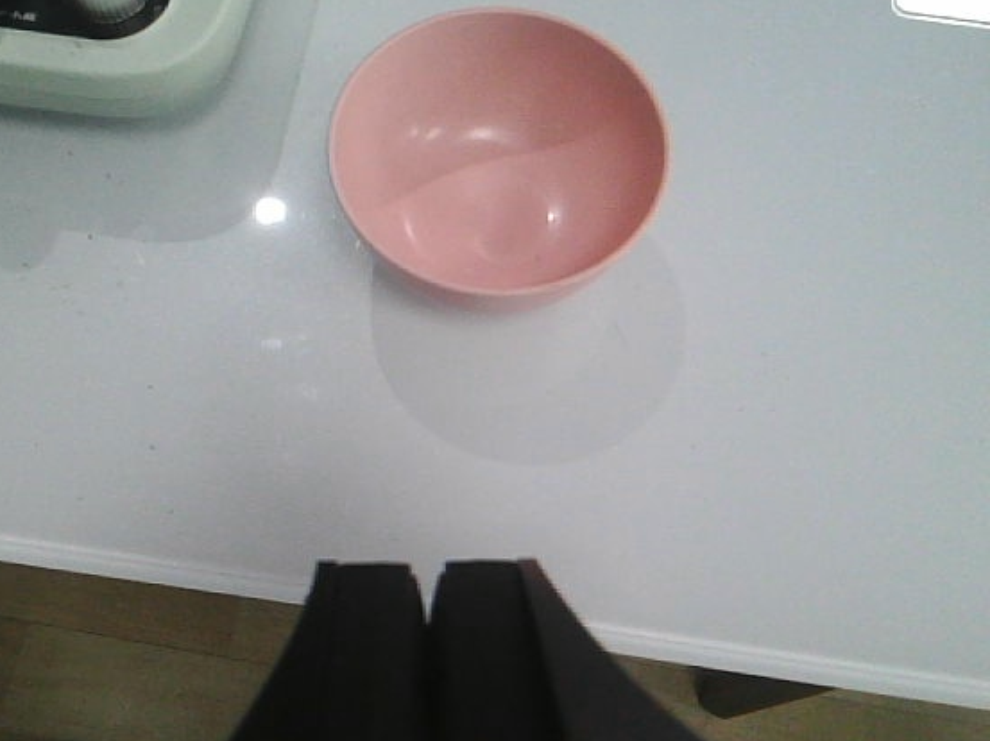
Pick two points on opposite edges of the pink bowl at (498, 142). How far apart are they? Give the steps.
True span ≈ 13.3 cm
Edges: (330, 153), (666, 153)
Apparent span = 666 − 330 = 336 px
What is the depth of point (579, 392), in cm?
37.2
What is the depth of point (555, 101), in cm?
38.8
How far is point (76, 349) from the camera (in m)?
0.380
